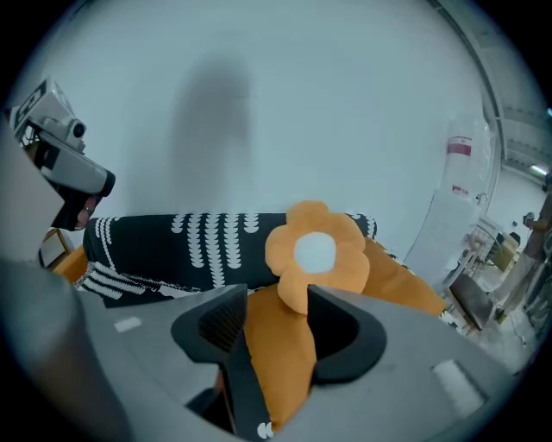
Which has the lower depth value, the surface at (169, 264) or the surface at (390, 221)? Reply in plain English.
The closer one is the surface at (169, 264).
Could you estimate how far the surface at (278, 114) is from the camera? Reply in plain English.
Maybe 324 mm.
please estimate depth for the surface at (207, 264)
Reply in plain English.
About 413 mm.
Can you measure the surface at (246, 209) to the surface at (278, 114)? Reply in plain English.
Roughly 323 mm.
